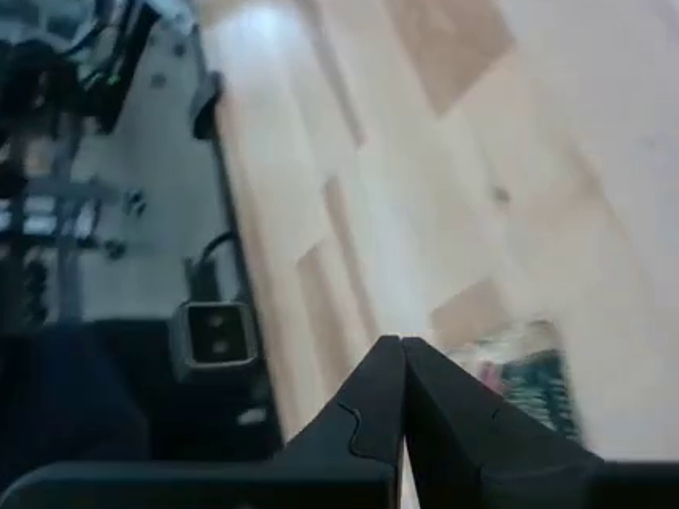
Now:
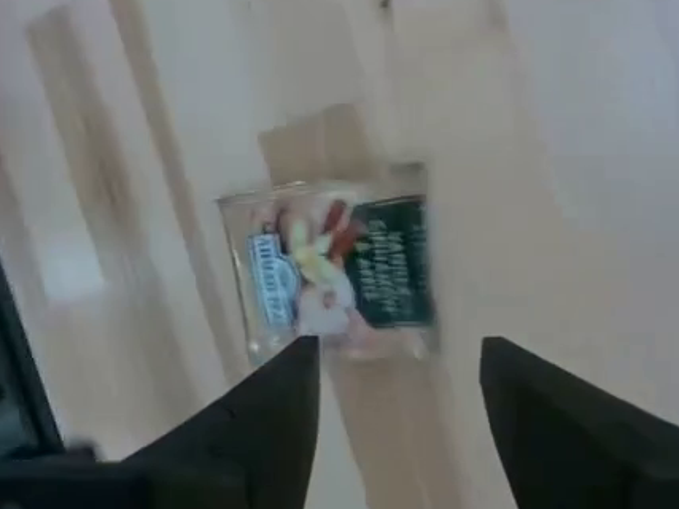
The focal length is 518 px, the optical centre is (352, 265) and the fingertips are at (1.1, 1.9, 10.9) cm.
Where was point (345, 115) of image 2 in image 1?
[486, 287]
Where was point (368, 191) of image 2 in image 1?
[511, 349]
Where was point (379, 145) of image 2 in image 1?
[514, 308]
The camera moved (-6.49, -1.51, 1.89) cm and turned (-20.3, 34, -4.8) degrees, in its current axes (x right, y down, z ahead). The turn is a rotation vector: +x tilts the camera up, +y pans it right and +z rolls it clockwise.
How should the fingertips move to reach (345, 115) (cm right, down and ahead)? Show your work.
In image 1: (486, 287)
Lens distortion: small
Corrected for the turn = (486, 287) rotated by (20.3, -34, 4.8) degrees = (170, 88)
Disparity in x = 170 - 345 = -175 px
Pixels from centre = 170 - 352 = -182 px
Depth = (focal length × move right - pixels from centre × move ahead) / disparity = (518 × (-6.49) - (-182) × 1.89) / (-175) = (-3361.82 - (-343.98)) / (-175) = -3017.84 / (-175) = 17.2 cm
Right of the camera = (x - centre x) × depth / focal length = (345 - 352) × 17.2 / 518 = -0.2 cm
Down from the camera = (y - centre y) × depth / focal length = (115 - 265) × 17.2 / 518 = -5.0 cm
Offset = (right, down, depth) - fingertips = (-0.2, -5.0, 17.2) - (1.1, 1.9, 10.9) = (-1.3, -6.9, 6.3) cm
Between the fingers? no
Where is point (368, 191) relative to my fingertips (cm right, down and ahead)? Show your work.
In image 1: (511, 349)
Lens distortion: small
Corrected for the turn = (511, 349) rotated by (20.3, -34, 4.8) degrees = (192, 158)
Disparity in x = 192 - 368 = -176 px
Pixels from centre = 192 - 352 = -160 px
Depth = (focal length × move right - pixels from centre × move ahead) / disparity = (518 × (-6.49) - (-160) × 1.89) / (-176) = (-3361.82 - (-302.4)) / (-176) = -3059.42 / (-176) = 17.4 cm
Right of the camera = (x - centre x) × depth / focal length = (368 - 352) × 17.4 / 518 = 0.5 cm
Down from the camera = (y - centre y) × depth / focal length = (191 - 265) × 17.4 / 518 = -2.5 cm
Offset = (right, down, depth) - fingertips = (0.5, -2.5, 17.4) - (1.1, 1.9, 10.9) = (-0.6, -4.4, 6.5) cm
Between the fingers? no
